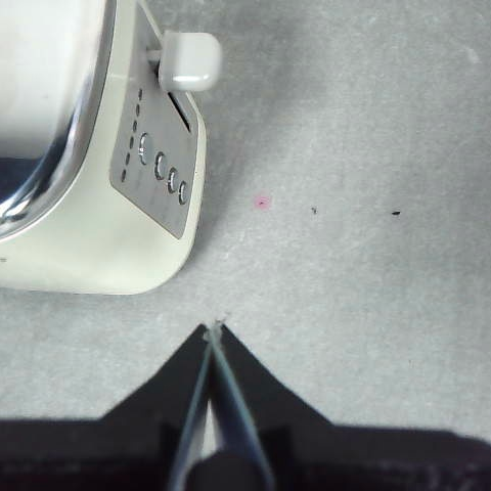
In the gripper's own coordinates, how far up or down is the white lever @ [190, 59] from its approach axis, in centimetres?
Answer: 7.5 up
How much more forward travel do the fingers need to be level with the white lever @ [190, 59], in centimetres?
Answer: 11.3
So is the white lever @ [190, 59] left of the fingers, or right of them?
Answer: left
